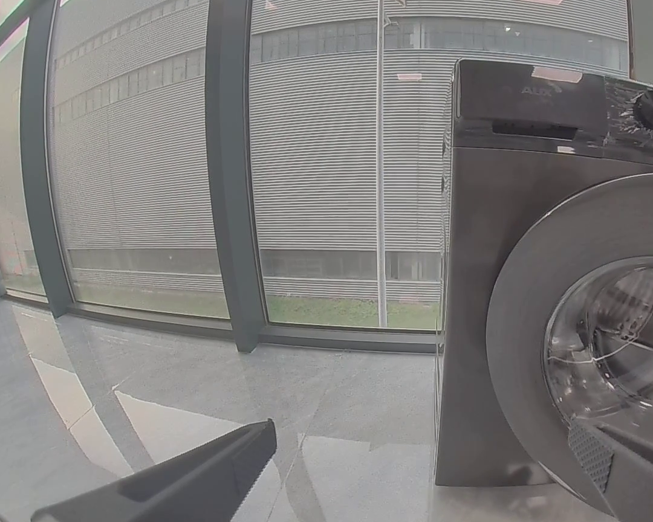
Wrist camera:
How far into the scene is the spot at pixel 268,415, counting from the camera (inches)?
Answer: 35.7 in
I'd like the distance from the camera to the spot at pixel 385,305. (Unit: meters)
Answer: 1.186 m
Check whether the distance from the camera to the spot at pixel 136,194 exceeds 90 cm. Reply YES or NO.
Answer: YES
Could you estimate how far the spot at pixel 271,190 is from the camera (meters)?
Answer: 1.196 m
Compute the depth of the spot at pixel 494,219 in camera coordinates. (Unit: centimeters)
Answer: 38.3 cm
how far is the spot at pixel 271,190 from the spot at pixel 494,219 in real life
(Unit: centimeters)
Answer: 94.5 cm
